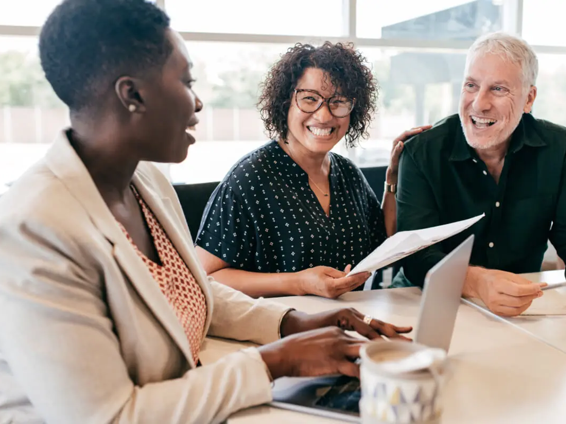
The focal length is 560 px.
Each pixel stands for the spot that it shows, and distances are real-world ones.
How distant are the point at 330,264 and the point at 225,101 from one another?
182 centimetres

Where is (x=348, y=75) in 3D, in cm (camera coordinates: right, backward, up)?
(22, -188, 46)

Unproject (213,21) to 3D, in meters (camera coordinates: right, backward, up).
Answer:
(-0.38, -3.11, 1.05)

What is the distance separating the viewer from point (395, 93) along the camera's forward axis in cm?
364

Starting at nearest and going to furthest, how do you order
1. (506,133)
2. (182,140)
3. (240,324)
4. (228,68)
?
1. (182,140)
2. (240,324)
3. (506,133)
4. (228,68)

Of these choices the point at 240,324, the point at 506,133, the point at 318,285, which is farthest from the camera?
the point at 506,133

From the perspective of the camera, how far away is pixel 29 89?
2.97 metres

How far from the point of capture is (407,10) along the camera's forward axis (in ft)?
11.6

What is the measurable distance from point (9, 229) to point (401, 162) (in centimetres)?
139

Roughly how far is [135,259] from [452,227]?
77 cm

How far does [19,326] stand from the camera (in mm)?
772

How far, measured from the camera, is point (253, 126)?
3.44 metres

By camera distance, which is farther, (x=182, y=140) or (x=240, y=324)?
(x=240, y=324)

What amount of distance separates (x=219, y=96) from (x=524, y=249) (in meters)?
2.02

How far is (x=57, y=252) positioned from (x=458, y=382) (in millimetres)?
733

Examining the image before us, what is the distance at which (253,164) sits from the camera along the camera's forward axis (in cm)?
184

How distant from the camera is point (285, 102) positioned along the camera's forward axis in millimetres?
1935

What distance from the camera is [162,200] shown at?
124 cm

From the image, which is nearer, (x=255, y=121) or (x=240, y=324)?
(x=240, y=324)

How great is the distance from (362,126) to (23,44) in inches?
73.8

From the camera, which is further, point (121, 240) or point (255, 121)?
point (255, 121)

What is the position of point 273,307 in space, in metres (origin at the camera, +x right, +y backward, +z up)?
(-0.02, -1.26, -0.21)

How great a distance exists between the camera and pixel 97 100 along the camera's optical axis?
0.90 metres
